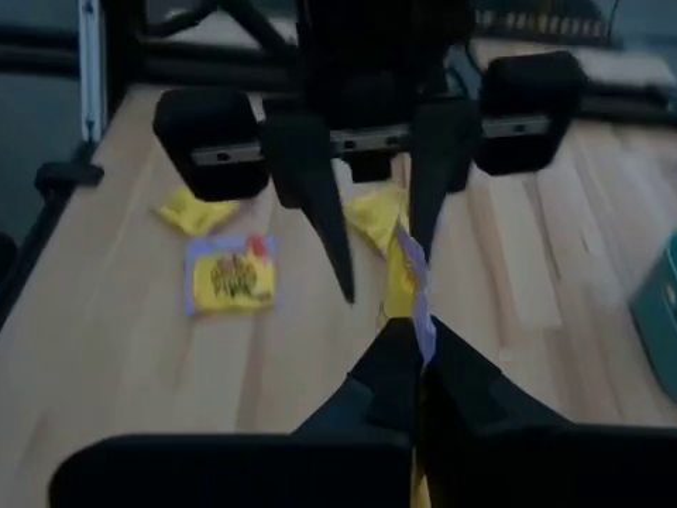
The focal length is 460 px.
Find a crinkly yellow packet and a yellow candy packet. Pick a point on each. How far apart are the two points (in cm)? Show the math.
Crinkly yellow packet: pixel (232, 277), depth ≈ 39.9 cm
Yellow candy packet: pixel (188, 212), depth ≈ 43.9 cm
Difference in the image plane ≈ 8.0 cm
Depth difference = 43.9 - 39.9 = 4.0 cm
Total distance = sqrt(difference in the image plane^2 + depth difference^2) = sqrt(8.0^2 + 4.0^2) = 8.9 cm
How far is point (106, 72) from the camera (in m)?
0.507
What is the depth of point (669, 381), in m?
0.370
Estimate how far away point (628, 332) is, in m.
0.412
